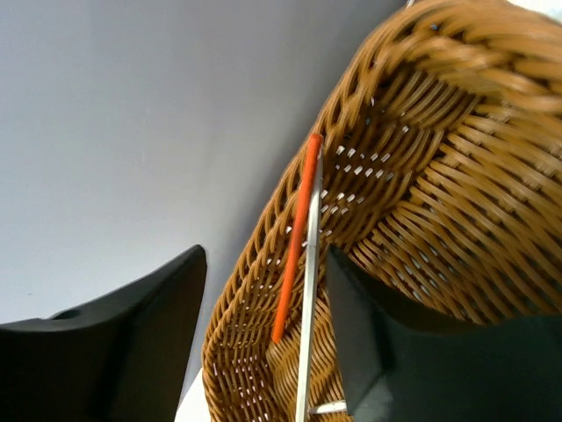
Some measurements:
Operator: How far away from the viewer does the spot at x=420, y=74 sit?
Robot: The spot at x=420, y=74 sits about 10.8 centimeters away.
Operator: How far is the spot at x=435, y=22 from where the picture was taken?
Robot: The spot at x=435, y=22 sits about 9.0 centimeters away.
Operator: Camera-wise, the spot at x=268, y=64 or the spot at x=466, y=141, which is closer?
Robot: I'd say the spot at x=466, y=141.
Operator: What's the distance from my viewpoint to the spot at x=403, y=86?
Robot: Approximately 11.4 centimeters.
